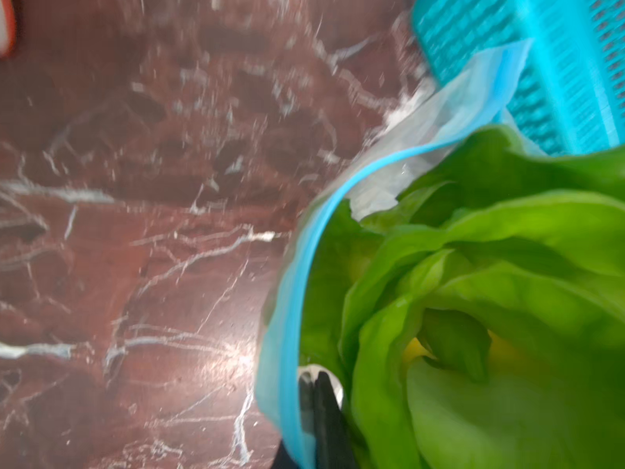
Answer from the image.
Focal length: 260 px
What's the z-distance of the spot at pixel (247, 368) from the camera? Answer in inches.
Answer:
8.7 in
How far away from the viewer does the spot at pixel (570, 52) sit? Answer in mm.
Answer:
288 mm
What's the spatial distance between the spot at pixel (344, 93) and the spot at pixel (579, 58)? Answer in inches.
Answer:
11.3 in
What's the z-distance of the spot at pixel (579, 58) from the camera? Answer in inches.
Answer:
11.5 in
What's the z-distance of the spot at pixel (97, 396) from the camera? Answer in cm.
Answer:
19.5 cm
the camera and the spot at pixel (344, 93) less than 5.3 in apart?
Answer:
no
